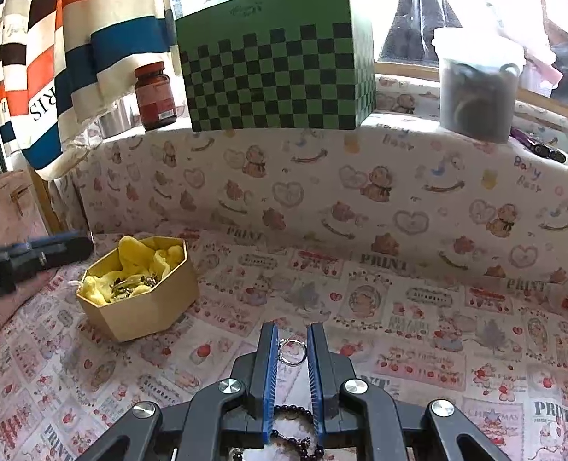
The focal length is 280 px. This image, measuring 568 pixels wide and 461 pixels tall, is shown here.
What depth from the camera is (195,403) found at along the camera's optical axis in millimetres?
64

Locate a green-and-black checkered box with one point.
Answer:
(276, 52)

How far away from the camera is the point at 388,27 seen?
544mm

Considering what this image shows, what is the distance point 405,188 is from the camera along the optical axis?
0.245m

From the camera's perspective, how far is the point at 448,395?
145mm

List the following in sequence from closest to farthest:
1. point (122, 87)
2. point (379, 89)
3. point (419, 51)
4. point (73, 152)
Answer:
1. point (379, 89)
2. point (122, 87)
3. point (73, 152)
4. point (419, 51)

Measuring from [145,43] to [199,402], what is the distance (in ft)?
1.426

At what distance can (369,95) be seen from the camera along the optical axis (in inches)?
10.16

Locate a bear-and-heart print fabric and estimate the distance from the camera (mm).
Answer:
(384, 193), 256 mm

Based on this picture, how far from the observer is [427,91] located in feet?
0.913

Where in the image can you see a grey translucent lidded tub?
(477,82)

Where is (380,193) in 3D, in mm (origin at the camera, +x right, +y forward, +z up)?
(92, 259, 36)

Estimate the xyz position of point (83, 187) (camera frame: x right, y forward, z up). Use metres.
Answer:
(-0.413, 0.472, 0.100)

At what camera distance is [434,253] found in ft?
0.864

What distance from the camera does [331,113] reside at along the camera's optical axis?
218mm

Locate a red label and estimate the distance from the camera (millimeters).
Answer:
(155, 97), 343 millimeters

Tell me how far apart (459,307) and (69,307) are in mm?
415

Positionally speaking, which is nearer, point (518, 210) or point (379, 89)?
point (518, 210)

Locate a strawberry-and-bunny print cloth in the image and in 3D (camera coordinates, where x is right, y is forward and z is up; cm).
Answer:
(453, 331), at (14.1, 19.2, -8.0)

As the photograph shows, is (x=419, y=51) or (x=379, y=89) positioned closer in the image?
(x=379, y=89)

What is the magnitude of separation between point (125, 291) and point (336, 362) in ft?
0.828

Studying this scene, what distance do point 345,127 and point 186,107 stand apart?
0.299 metres
